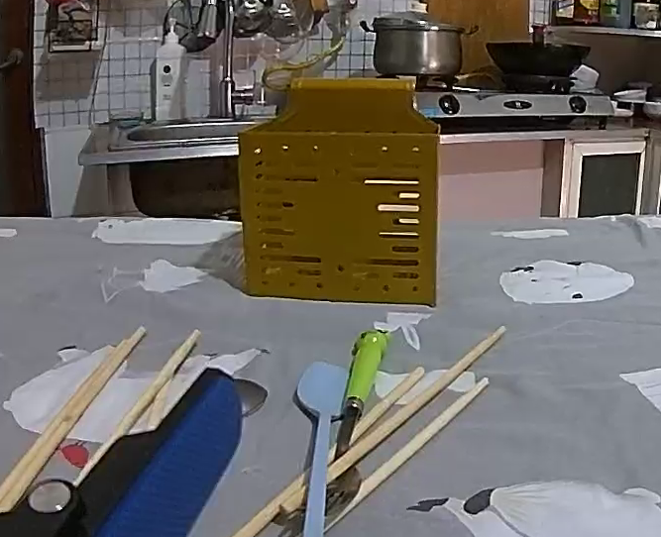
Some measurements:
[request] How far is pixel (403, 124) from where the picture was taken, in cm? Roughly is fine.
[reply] Approx. 49 cm
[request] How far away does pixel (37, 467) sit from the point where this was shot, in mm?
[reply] Approx. 266 mm
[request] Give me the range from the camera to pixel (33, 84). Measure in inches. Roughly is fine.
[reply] Approx. 61 in
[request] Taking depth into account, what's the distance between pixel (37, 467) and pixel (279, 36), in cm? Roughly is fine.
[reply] Approx. 160 cm
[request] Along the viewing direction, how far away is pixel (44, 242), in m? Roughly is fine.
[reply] Approx. 0.60 m
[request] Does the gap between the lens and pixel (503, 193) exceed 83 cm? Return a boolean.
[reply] True
